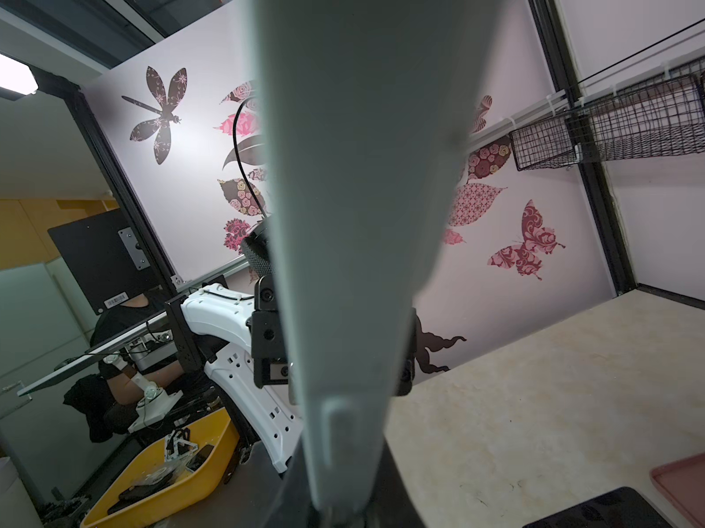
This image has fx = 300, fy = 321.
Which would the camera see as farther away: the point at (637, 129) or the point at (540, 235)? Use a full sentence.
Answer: Comparing how far the point at (637, 129) and the point at (540, 235) are from the camera, the farther is the point at (540, 235).
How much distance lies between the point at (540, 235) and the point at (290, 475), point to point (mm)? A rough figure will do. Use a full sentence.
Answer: Measured point to point, the point at (540, 235) and the point at (290, 475) are 845 millimeters apart.
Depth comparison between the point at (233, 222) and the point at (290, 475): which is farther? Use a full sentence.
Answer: Comparing the point at (290, 475) and the point at (233, 222), the more distant object is the point at (233, 222).
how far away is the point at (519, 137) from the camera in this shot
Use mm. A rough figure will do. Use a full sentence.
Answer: The distance between the lens and the point at (519, 137) is 687 millimeters.
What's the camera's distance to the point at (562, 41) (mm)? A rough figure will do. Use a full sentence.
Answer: The camera's distance to the point at (562, 41) comes out to 645 millimeters.
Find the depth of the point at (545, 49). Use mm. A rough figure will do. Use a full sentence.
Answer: Relative to the camera, the point at (545, 49) sits at a depth of 667 millimeters.
